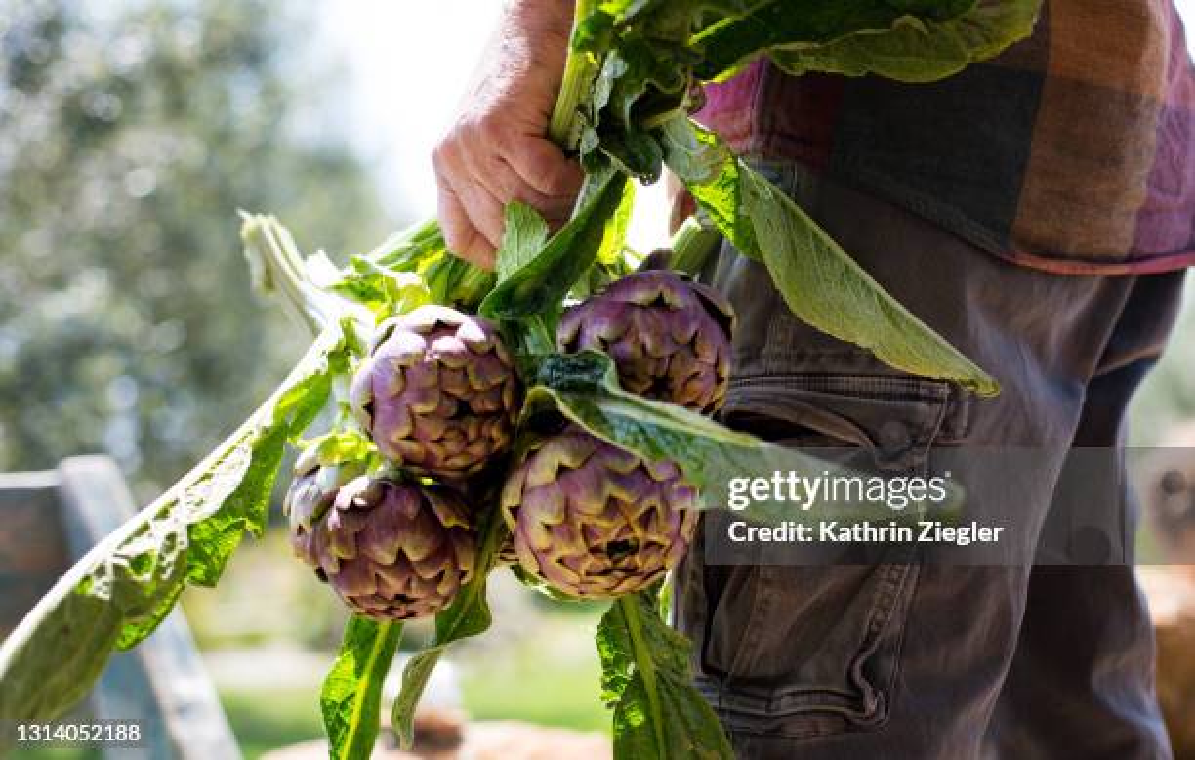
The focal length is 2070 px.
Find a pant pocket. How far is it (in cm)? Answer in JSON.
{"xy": [817, 610], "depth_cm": 110.2}
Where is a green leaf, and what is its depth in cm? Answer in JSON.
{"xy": [684, 438], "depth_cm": 87.0}
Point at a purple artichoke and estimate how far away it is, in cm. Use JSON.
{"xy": [596, 516], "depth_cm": 92.5}
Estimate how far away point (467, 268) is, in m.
1.099
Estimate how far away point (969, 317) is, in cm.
111.2
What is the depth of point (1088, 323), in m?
1.211
